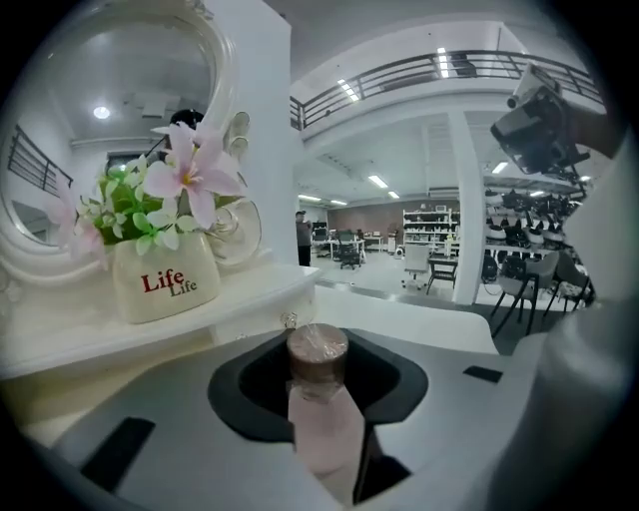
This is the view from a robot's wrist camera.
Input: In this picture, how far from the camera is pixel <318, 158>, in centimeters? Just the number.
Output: 274.4
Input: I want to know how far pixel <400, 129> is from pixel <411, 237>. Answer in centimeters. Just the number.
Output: 412.4
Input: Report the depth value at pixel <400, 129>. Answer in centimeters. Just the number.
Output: 167.4
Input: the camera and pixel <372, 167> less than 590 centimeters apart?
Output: Yes.
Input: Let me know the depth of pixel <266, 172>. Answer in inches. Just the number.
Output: 12.3
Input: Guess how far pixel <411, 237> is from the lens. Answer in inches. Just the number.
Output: 194.9
